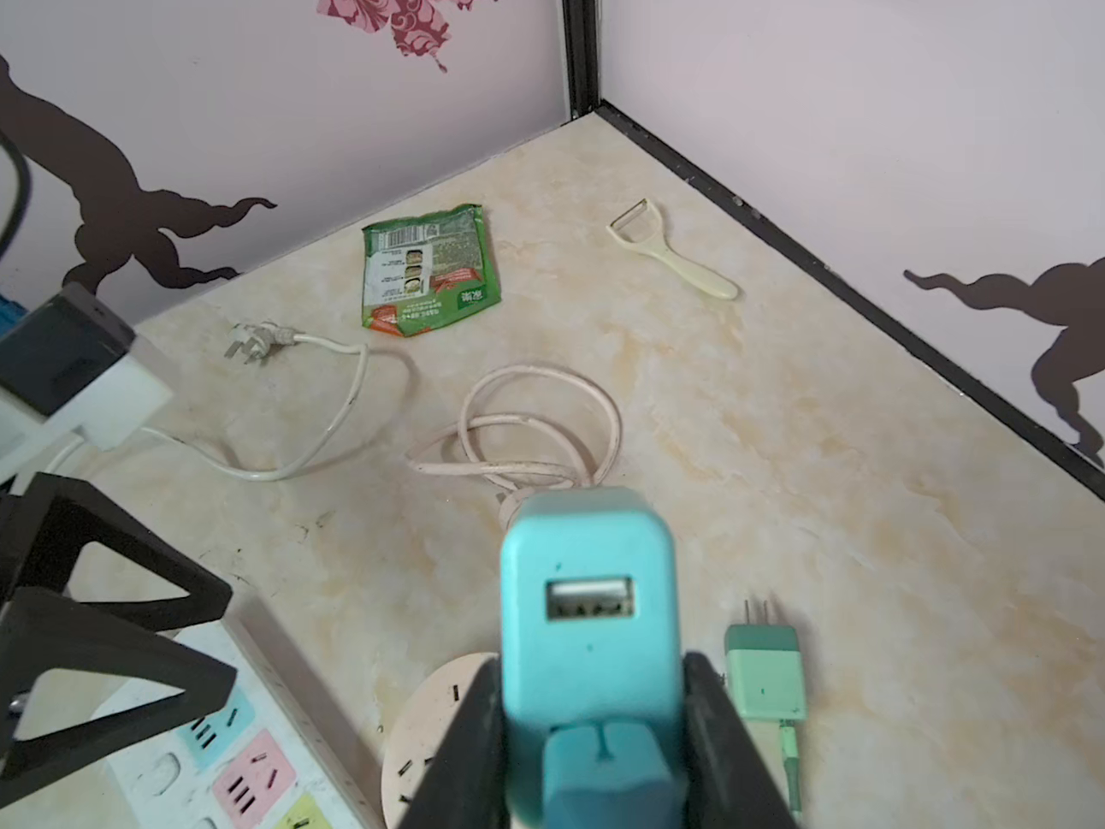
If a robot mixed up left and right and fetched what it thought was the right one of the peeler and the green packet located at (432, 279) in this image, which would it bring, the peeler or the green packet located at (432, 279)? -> The green packet
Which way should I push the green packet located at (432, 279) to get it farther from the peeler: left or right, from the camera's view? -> Left
